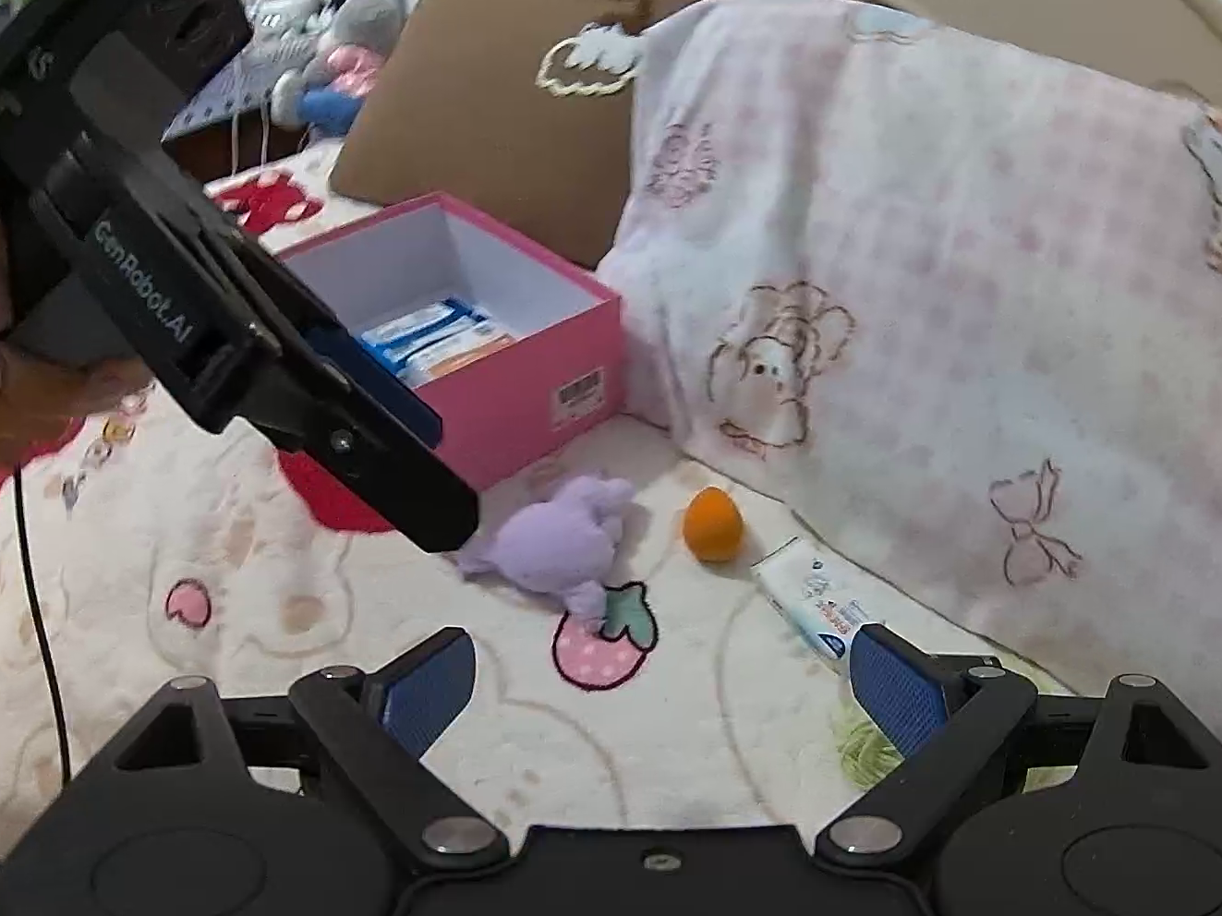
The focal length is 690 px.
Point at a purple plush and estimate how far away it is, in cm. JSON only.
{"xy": [563, 544], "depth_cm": 40.4}
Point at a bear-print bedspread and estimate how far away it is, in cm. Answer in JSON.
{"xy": [231, 572], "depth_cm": 39.1}
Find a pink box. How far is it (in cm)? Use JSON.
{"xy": [517, 359], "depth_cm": 42.8}
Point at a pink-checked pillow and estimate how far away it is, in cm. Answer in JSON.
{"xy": [988, 341], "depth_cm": 37.7}
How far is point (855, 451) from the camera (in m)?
0.423
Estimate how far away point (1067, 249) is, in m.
0.348
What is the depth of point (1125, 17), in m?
0.319
